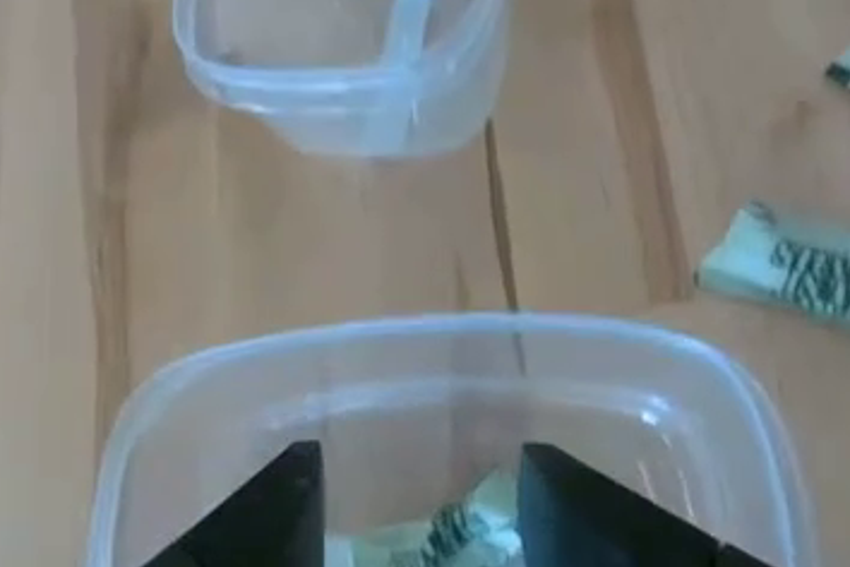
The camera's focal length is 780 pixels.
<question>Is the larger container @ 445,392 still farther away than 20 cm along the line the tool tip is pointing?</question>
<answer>No</answer>
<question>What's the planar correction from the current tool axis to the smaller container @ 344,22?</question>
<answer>Left: 1.3 cm / up: 6.6 cm</answer>
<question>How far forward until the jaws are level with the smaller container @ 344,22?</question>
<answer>16.9 cm</answer>
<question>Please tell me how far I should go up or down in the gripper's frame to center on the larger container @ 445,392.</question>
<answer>Down: 2.8 cm</answer>
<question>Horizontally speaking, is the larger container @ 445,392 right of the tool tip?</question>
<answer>Yes</answer>
